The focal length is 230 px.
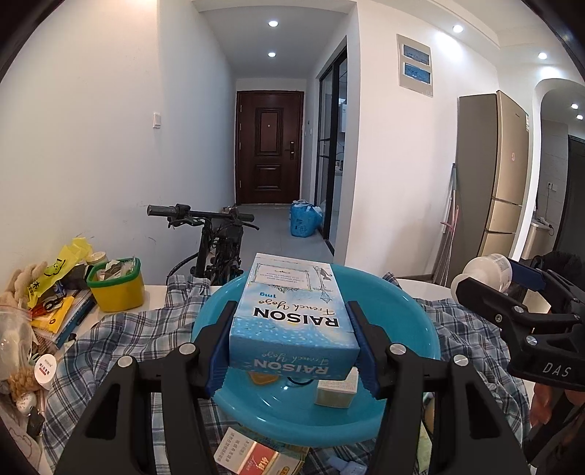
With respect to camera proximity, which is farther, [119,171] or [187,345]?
[119,171]

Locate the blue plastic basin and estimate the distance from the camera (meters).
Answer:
[421,344], 0.261 meters

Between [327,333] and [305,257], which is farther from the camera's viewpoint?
[305,257]

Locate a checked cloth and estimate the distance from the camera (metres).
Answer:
(121, 336), 0.310 metres

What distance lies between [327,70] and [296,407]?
3056mm

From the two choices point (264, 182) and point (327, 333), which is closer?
point (327, 333)

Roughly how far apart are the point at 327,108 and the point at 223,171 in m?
1.664

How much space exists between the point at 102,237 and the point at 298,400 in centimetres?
88.5

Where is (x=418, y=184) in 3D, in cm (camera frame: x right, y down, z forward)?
(98.4, -48.8, 150.9)

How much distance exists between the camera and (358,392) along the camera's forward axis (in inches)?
10.75

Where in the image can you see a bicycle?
(216, 241)

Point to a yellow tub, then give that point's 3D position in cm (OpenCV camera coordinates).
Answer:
(117, 285), at (-36.3, 8.0, 35.9)

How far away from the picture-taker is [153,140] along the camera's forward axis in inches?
38.68

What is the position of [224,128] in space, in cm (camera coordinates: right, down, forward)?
(-95.3, -166.9, 274.2)

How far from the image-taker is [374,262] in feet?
5.829

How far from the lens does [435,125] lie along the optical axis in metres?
1.304

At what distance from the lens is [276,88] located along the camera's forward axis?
3.296 meters

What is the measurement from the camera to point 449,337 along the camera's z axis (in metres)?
0.336

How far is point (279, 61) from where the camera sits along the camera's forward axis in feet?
7.993

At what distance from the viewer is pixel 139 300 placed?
1.351 feet

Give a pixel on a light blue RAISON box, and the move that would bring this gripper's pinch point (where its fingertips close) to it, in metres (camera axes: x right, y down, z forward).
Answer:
(293,322), offset (0.001, -0.002, -0.035)

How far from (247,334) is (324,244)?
256.6 centimetres
